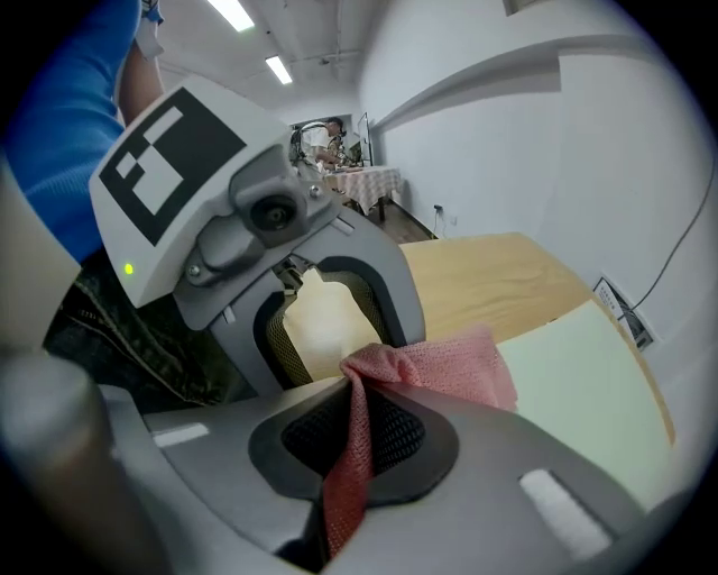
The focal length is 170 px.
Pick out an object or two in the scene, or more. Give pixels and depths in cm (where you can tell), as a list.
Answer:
- board (578, 361)
- cloth (436, 362): 8.9 cm

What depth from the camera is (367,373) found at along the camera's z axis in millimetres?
84

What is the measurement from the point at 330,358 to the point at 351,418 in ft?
0.427

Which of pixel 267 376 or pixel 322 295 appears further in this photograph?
pixel 322 295

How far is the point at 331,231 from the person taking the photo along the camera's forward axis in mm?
103

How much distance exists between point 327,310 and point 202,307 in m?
0.173

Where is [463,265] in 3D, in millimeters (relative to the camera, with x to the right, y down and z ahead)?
(195, -45, 284)

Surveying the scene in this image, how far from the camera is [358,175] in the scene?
166.3cm

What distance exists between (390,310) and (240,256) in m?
0.097

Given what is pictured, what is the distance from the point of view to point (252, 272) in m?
0.095

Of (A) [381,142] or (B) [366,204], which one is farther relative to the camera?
(A) [381,142]

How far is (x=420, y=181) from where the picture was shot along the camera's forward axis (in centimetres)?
173.3

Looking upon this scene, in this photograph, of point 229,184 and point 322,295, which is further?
point 322,295

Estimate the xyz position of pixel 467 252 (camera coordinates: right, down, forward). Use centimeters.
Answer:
(22.5, -7.8, 31.3)

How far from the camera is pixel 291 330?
0.753 feet

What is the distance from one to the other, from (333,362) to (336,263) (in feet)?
0.437

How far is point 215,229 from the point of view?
0.263ft

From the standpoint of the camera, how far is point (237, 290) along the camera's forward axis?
93 millimetres
